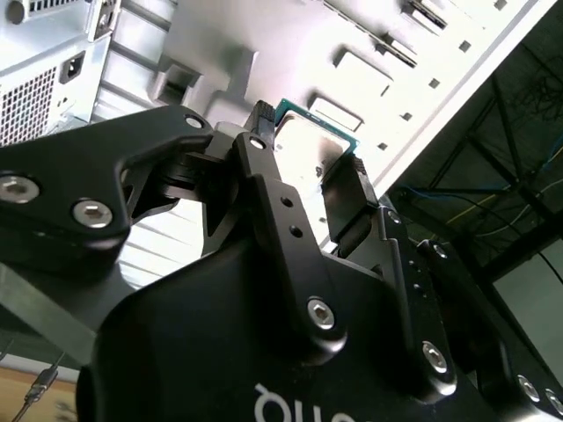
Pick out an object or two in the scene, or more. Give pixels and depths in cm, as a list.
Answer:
- cpu [312, 145]: 15.0 cm

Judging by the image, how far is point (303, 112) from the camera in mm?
144

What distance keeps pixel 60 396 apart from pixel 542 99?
1.798 m

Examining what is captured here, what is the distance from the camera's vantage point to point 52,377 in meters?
0.556

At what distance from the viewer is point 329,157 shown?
155 millimetres

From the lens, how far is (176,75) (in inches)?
12.48

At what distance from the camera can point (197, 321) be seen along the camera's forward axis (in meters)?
0.062

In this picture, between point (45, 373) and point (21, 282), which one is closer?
point (21, 282)

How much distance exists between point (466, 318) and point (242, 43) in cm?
28.9

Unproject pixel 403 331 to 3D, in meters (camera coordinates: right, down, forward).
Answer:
(0.028, 0.027, 0.078)

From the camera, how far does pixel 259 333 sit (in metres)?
0.066

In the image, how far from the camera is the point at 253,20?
300 millimetres

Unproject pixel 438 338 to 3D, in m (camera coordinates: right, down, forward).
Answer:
(0.037, 0.030, 0.080)

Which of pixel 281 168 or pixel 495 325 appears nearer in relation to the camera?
pixel 495 325

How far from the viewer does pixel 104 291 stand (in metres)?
0.066

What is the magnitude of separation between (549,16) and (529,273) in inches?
32.80

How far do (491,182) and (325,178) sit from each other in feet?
4.877
